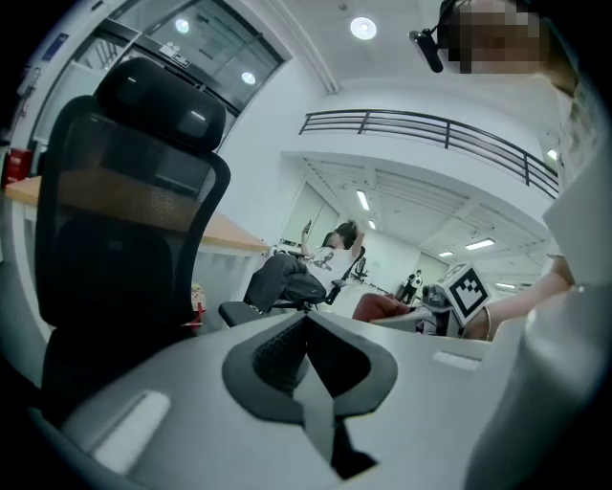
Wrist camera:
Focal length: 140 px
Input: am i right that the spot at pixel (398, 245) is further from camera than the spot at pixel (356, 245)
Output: yes
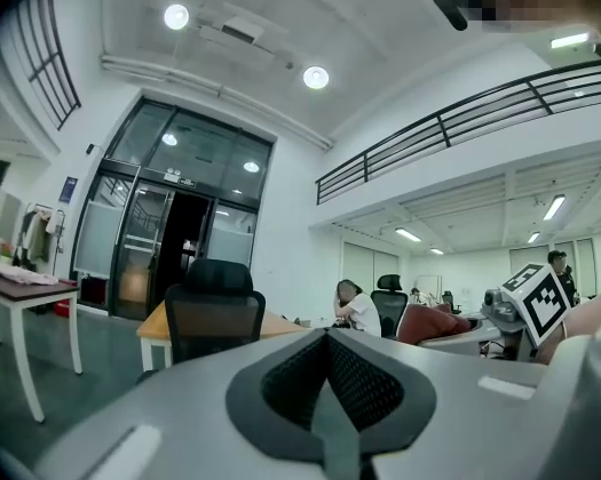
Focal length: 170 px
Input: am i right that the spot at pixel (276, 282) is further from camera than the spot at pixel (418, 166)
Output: yes
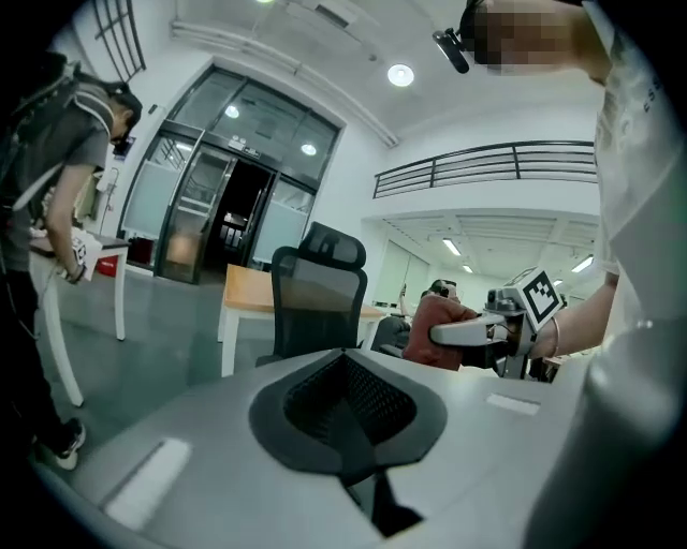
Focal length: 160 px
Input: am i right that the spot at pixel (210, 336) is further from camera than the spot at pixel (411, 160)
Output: no
